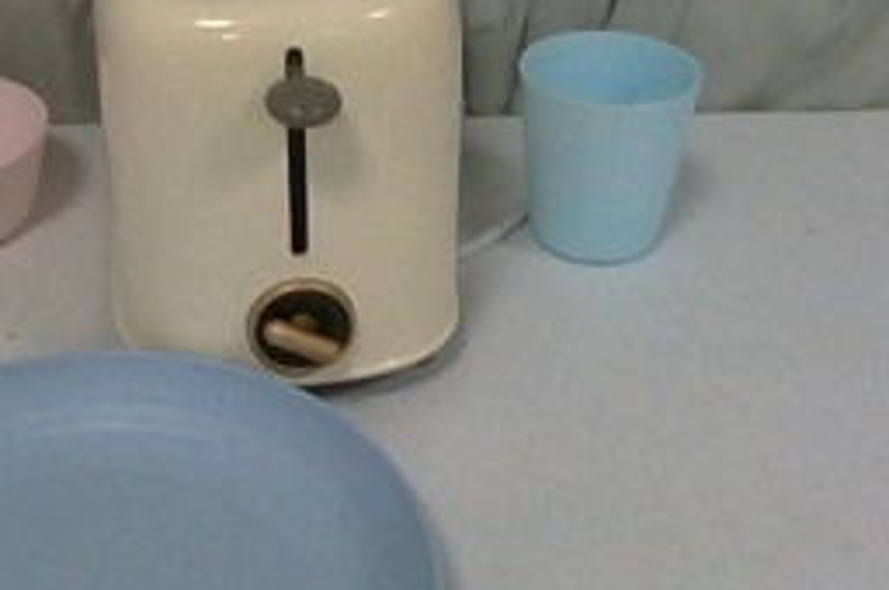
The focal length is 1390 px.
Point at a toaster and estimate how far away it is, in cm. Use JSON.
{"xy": [276, 88], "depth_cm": 44.9}
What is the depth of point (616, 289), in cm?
59.2
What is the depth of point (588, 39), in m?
0.636
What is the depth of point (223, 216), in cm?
48.6
